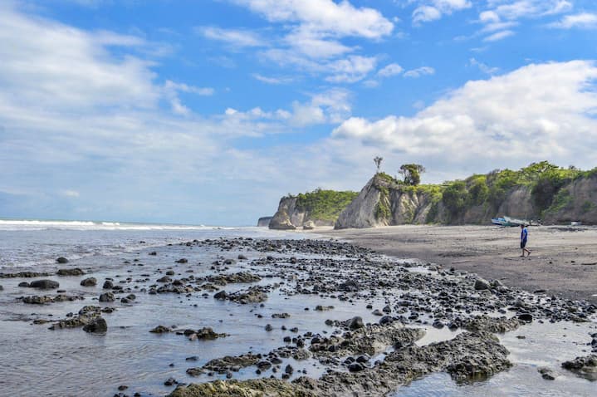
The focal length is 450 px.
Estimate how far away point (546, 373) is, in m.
6.68
